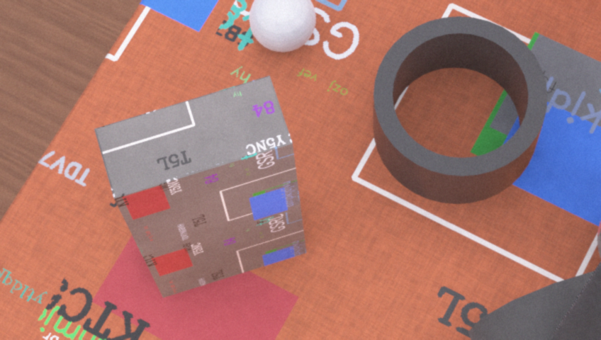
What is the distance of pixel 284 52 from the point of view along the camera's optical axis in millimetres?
880

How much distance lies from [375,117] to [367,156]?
4.1cm

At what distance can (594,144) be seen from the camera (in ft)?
2.79

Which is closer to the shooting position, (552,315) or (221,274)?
(552,315)

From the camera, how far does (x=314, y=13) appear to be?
2.822 feet

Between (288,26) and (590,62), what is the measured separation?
0.18 metres

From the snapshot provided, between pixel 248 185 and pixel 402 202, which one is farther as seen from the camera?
pixel 402 202

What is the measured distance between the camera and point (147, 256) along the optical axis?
755mm

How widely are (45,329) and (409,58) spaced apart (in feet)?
0.85

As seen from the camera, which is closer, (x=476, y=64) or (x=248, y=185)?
(x=248, y=185)

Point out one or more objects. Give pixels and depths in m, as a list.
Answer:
- box (207, 185): 0.688 m

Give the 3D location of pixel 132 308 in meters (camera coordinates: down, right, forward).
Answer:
(0.079, -0.096, 0.829)

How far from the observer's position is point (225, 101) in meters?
0.68

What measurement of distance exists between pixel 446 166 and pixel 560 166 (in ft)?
0.28

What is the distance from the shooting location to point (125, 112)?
0.87m

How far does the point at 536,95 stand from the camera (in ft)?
2.66

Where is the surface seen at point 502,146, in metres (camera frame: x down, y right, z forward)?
(-0.013, 0.112, 0.802)

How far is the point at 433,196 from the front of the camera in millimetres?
837
